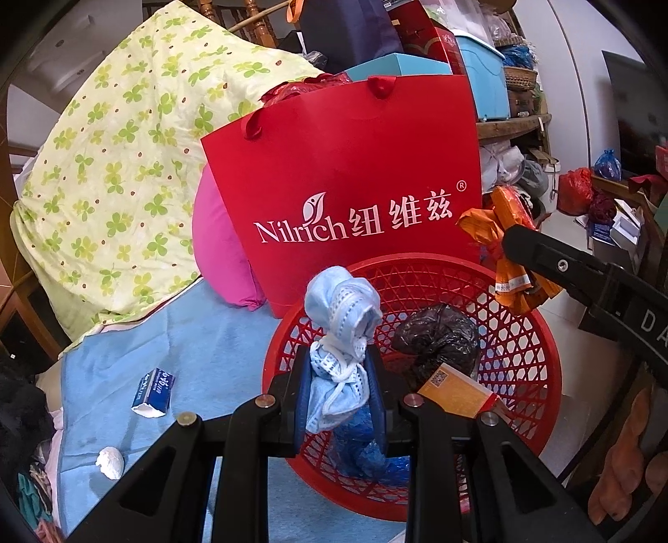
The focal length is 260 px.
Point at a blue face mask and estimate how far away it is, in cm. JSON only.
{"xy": [342, 302], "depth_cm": 10.4}
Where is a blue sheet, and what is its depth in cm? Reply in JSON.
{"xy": [209, 343], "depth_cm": 44.7}
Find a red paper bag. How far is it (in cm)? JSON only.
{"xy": [349, 174], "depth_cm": 24.3}
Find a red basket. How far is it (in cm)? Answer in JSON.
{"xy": [520, 366], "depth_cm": 17.8}
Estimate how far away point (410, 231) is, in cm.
28.3
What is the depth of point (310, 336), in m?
0.243
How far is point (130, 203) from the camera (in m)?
0.746
